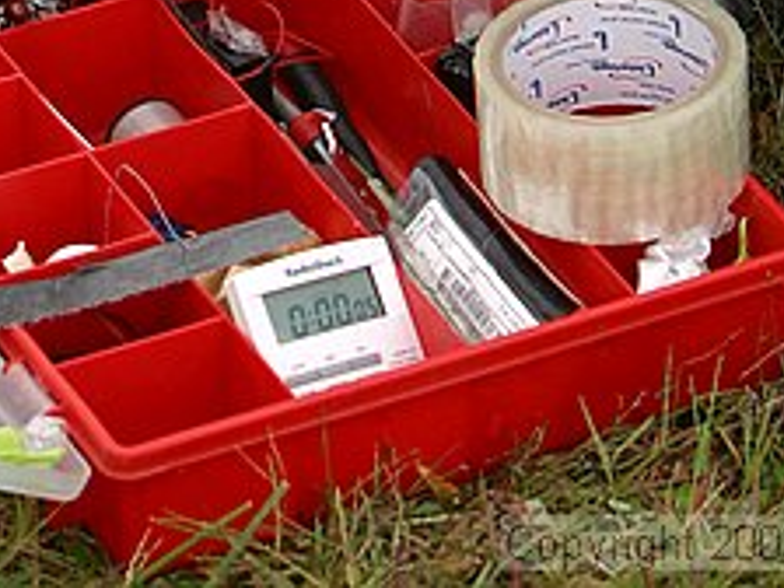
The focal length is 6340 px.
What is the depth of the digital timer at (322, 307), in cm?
423.4
